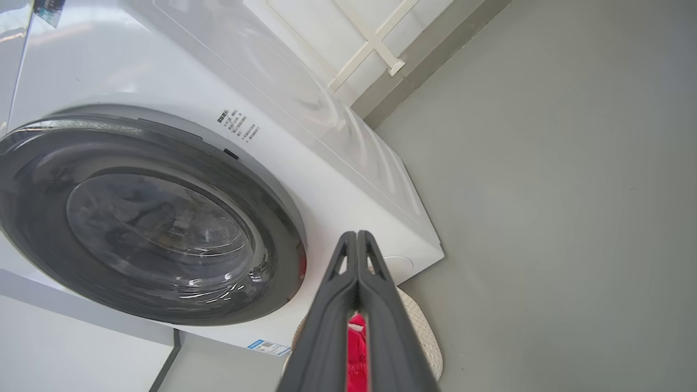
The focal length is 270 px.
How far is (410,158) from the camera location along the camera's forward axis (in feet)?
2.597

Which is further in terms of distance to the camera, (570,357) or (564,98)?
(564,98)

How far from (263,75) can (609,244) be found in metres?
0.539

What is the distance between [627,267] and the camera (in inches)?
12.34

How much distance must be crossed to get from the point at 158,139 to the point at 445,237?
0.518 metres

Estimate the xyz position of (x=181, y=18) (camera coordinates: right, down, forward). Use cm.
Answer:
(-20.7, -21.9, 32.5)

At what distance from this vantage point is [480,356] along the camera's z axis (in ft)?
1.292

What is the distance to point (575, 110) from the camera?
46.9 cm

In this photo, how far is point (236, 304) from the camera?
0.534m

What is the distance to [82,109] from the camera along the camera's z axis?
0.308 metres

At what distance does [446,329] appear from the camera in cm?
45.8

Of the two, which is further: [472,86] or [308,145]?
[472,86]

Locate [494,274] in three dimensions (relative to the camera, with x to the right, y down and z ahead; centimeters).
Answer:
(24.6, 13.5, 44.2)

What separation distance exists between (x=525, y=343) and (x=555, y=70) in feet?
1.764

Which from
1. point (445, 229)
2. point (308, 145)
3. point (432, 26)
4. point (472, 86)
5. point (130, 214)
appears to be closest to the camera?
point (308, 145)

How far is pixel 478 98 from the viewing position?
2.275ft

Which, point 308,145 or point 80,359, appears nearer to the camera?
point 308,145

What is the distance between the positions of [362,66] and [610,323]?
102.5 cm

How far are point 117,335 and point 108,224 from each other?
1249mm

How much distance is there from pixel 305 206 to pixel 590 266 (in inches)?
15.98

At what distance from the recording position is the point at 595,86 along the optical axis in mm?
461

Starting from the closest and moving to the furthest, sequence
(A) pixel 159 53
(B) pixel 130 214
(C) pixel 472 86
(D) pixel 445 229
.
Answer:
(A) pixel 159 53 < (B) pixel 130 214 < (D) pixel 445 229 < (C) pixel 472 86

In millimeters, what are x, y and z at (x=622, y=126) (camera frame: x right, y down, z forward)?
(427, -105, 396)
